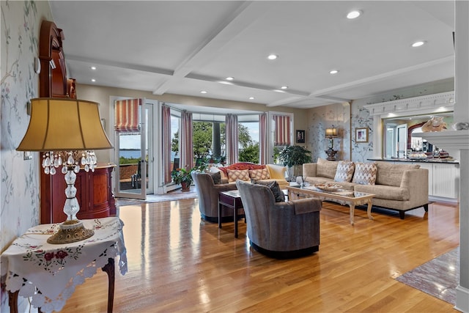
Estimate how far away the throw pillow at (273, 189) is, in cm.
281.6
